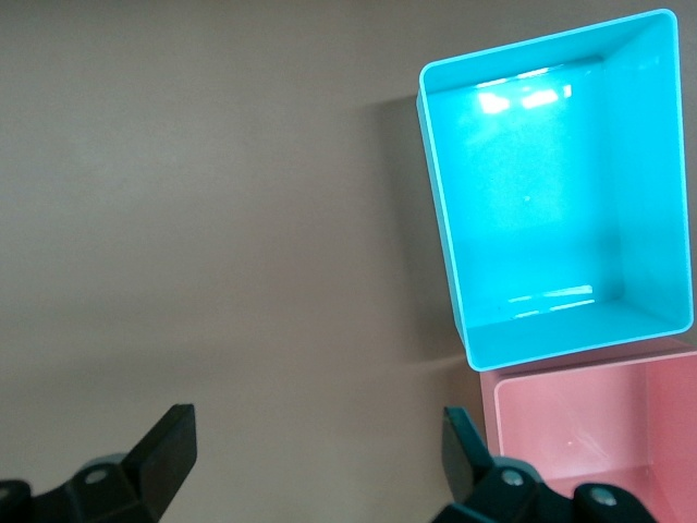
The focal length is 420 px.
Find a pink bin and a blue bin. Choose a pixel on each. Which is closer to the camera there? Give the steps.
Pink bin: at (608, 414), depth ~ 56.7 cm
Blue bin: at (552, 133), depth ~ 49.9 cm
Comparison: 49.9 < 56.7
Closer: blue bin
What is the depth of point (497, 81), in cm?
48.9
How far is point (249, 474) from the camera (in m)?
0.595
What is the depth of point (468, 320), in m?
0.549
